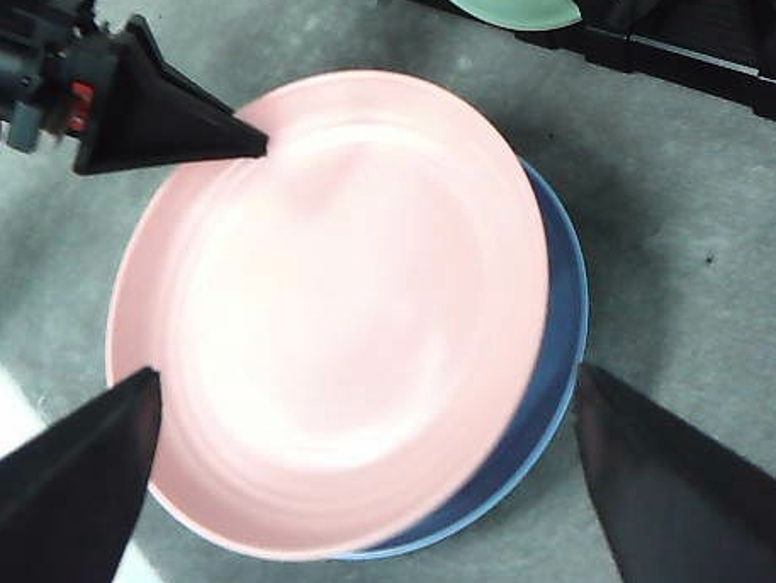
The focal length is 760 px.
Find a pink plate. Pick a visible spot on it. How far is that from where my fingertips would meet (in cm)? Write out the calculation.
Where the fingertips would meet: at (371, 390), depth ≈ 12.3 cm
Pink plate: at (335, 298), depth ≈ 33.7 cm
Forward = object depth - fingertip depth = 33.7 - 12.3 = 21.4 cm
Right of the fingertips ≈ -1.4 cm
Down from the fingertips ≈ 1.1 cm
Straight-line distance = sqrt(forward^2 + right^2 + down^2) = sqrt(21.4^2 + (-1.4)^2 + 1.1^2) = 21.5 cm
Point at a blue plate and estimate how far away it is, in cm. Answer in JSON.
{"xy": [549, 391], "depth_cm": 29.9}
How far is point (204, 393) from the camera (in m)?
0.339
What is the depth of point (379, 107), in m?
0.342
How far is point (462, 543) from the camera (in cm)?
30.5
